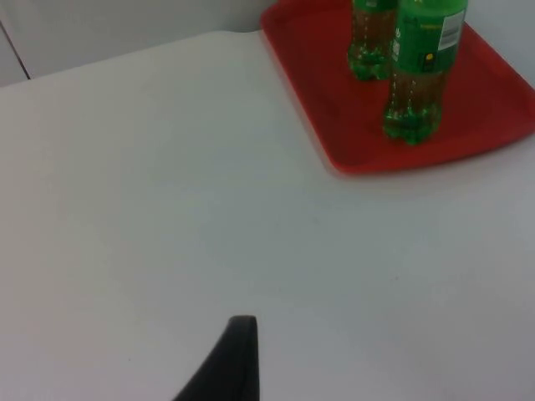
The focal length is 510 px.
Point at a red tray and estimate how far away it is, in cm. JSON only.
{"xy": [489, 102], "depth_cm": 60.4}
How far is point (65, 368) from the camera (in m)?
0.427
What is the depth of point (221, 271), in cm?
47.8
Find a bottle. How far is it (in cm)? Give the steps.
Location: (430, 24)
Edges: (393, 64), (448, 74)
Apparent size = sqrt((448 - 393)^2 + (74 - 64)^2) = 56 px
Physical size: about 5.4 cm
Distance from the camera = focal length * physical size / apparent size = 510 * 5.4 / 56 = 49.2 cm
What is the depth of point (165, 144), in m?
0.600
